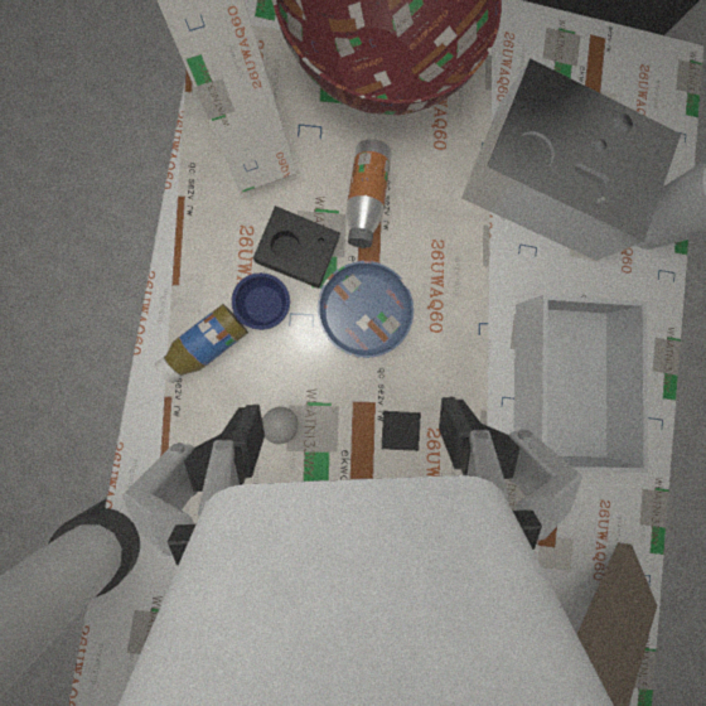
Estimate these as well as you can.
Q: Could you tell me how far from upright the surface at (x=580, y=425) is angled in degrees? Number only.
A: 90
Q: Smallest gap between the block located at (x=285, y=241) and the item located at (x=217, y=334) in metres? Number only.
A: 0.064
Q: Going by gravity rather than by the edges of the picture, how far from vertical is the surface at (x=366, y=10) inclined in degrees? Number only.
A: 53
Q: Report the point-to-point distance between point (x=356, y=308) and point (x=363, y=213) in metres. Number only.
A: 0.111
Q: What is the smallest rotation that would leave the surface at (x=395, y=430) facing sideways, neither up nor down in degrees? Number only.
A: 90
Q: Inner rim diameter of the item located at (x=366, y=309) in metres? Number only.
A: 0.113
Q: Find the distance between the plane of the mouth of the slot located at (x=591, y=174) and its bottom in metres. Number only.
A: 0.005
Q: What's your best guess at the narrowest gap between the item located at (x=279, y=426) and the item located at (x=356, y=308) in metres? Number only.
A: 0.090
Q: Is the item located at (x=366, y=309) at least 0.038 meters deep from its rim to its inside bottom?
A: no
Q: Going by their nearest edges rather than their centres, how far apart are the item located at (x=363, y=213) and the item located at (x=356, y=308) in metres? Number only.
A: 0.020
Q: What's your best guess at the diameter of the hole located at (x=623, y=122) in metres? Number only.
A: 0.025
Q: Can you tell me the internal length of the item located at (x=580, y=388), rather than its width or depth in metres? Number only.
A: 0.191
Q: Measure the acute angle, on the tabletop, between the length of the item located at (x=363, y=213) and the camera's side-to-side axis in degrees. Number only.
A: 81
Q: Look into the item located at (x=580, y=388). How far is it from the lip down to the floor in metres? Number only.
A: 0.052
